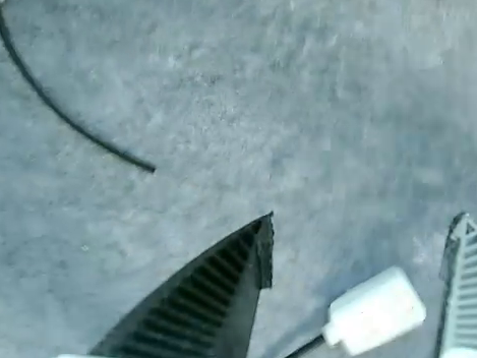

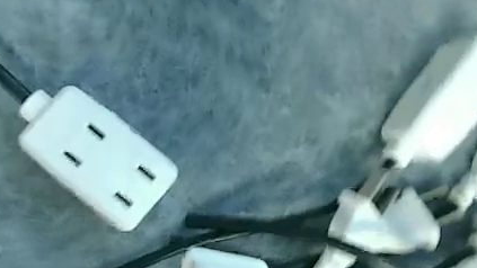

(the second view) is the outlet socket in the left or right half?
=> left
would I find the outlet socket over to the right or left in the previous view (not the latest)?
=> right
